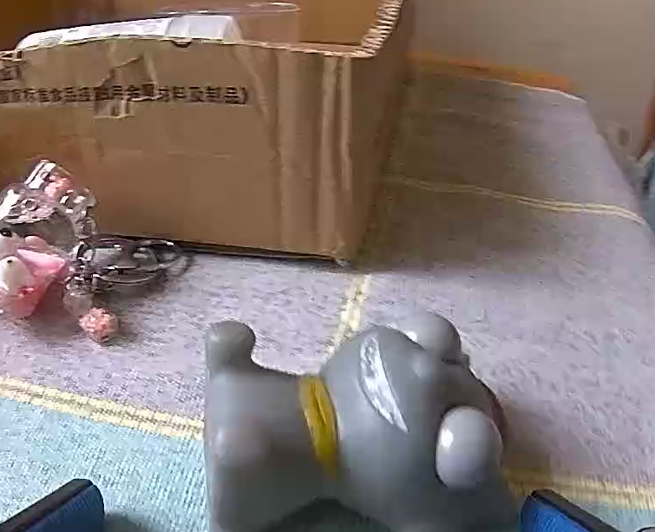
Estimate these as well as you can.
Depth reading at pixel x=306, y=407? Roughly is fine.
It's about 13 cm away.

At which pixel can you see the grey dog figurine, and how far away, in centimeters? Write unknown for anything that's not in the picture.
x=346, y=432, 13 cm

